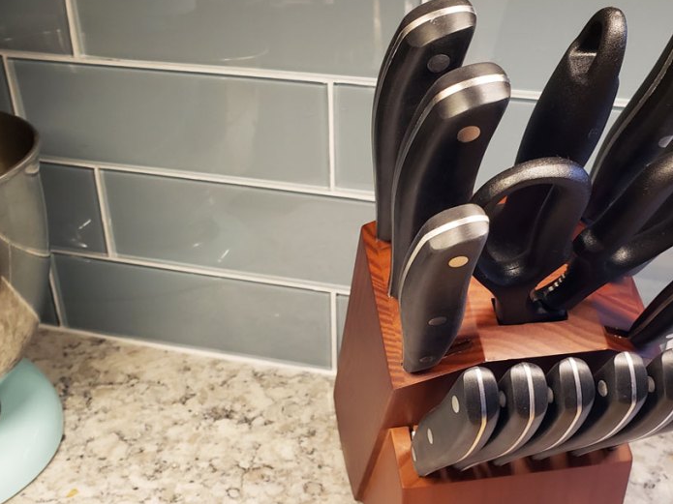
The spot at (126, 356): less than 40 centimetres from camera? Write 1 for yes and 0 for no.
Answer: 0
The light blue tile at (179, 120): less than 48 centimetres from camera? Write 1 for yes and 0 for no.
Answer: 0
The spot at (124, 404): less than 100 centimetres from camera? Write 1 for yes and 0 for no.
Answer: 1
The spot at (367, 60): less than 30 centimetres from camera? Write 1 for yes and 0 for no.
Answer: 0
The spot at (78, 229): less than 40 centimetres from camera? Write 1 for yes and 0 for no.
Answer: 0
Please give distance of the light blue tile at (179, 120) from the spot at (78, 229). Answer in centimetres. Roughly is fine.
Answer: 13 centimetres.
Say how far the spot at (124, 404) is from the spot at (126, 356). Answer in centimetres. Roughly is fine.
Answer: 6 centimetres.
